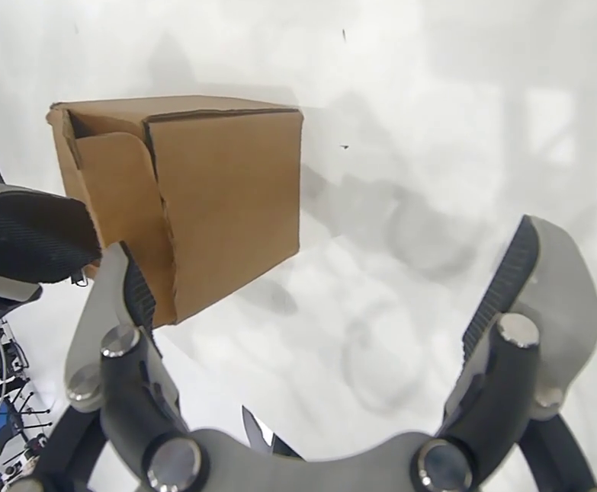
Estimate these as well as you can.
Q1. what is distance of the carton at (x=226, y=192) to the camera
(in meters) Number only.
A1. 0.140

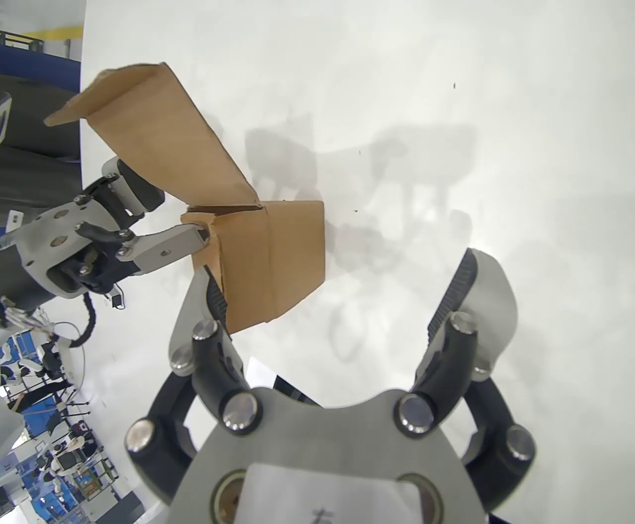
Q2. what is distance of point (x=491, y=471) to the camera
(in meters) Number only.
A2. 0.057

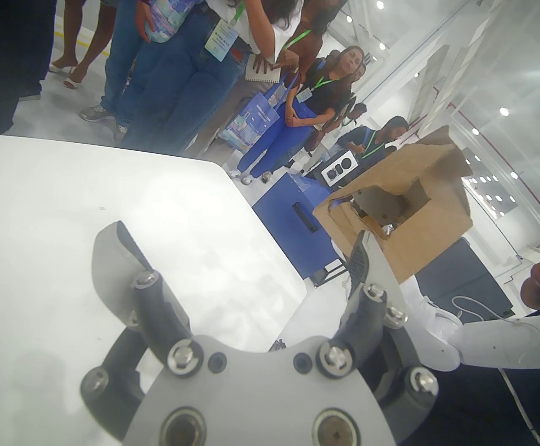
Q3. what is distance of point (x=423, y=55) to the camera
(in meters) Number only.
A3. 3.754

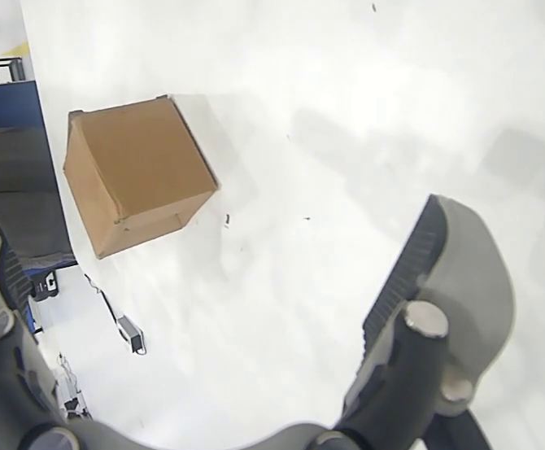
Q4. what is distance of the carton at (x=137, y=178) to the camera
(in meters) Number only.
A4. 0.248

